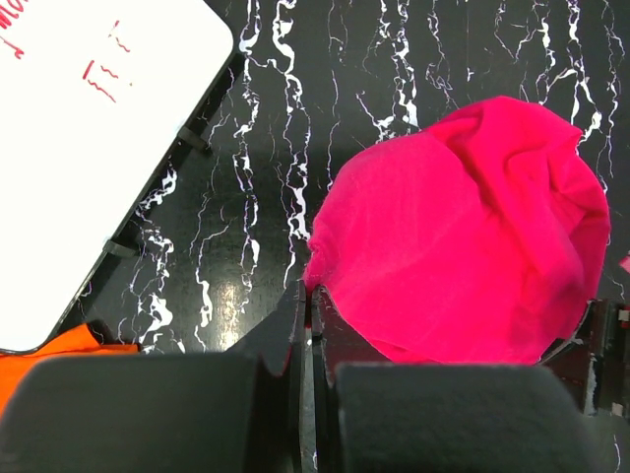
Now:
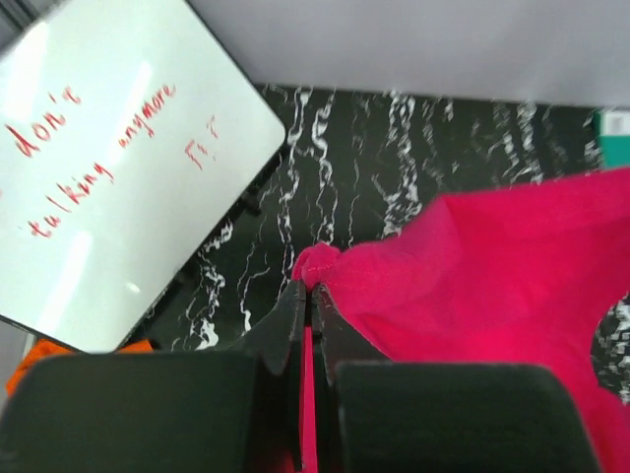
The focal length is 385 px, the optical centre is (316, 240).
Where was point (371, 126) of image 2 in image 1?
[354, 20]
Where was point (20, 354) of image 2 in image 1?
out of view
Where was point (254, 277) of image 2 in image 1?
[209, 238]
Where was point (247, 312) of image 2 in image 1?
[205, 283]
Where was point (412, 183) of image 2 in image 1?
[411, 101]
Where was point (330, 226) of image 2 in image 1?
[302, 166]
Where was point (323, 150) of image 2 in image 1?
[289, 59]
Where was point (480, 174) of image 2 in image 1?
[504, 83]
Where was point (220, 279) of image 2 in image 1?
[168, 243]
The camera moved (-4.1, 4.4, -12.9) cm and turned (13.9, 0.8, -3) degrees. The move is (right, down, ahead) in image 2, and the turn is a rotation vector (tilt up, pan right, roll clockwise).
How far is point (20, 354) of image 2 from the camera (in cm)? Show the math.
In image 1: out of view, so can't triangulate
Depth ≈ 52.7 cm
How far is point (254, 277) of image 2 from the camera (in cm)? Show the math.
In image 1: (209, 238)
Lens distortion: small
Without the rotation = (209, 238) rotated by (-13.9, -0.8, 3) degrees = (198, 327)
Shift in x = 198 − 254 = -56 px
Pixels from centre = 198 − 316 = -118 px
Depth = (focal length × move right − pixels from centre × move ahead) / shift = (385 × (-4.1) − (-118) × (-12.9)) / (-56) = (-1578.5 − 1522.2) / (-56) = -3100.7 / (-56) = 55.4 cm
